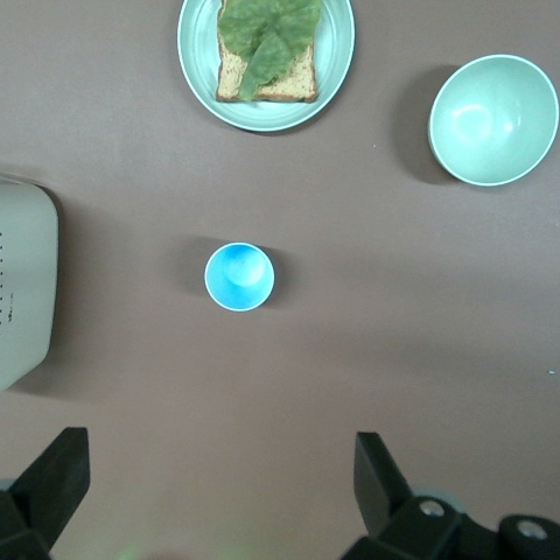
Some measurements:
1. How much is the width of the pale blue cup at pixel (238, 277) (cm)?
My estimate is 8.3 cm.
